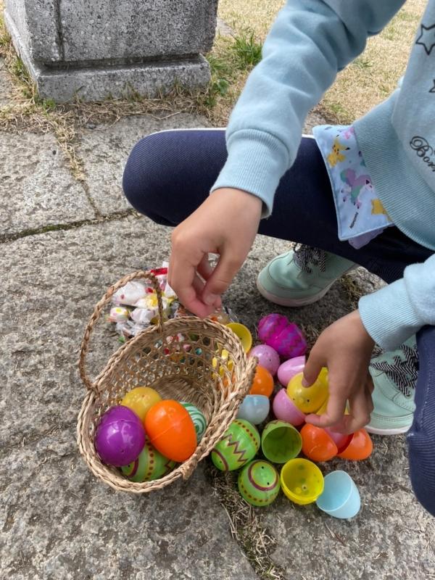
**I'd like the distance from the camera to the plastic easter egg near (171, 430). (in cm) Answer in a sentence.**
Along the camera's viewing axis, the plastic easter egg near (171, 430) is 67.0 centimetres out.

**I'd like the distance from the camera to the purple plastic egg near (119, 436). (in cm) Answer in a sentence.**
Along the camera's viewing axis, the purple plastic egg near (119, 436) is 65.4 centimetres out.

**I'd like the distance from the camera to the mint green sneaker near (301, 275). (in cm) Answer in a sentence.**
Along the camera's viewing axis, the mint green sneaker near (301, 275) is 83.6 centimetres out.

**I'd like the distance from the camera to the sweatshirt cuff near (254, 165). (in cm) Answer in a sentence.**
Along the camera's viewing axis, the sweatshirt cuff near (254, 165) is 57.9 centimetres out.

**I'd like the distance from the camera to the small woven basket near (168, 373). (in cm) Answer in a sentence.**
Along the camera's viewing axis, the small woven basket near (168, 373) is 78.4 centimetres out.

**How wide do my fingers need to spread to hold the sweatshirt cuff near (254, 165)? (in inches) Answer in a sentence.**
The sweatshirt cuff near (254, 165) is roughly 2.6 inches across.

